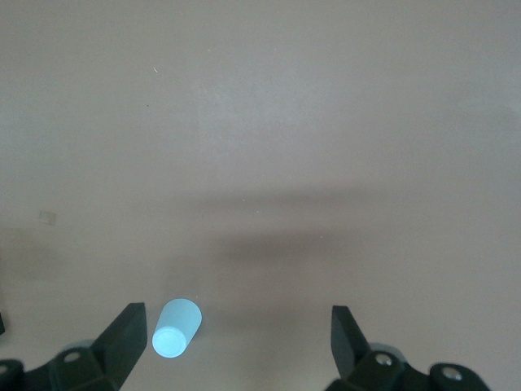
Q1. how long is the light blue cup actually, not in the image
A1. 100 mm

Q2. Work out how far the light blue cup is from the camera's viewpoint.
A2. 528 mm

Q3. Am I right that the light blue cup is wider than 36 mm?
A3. yep

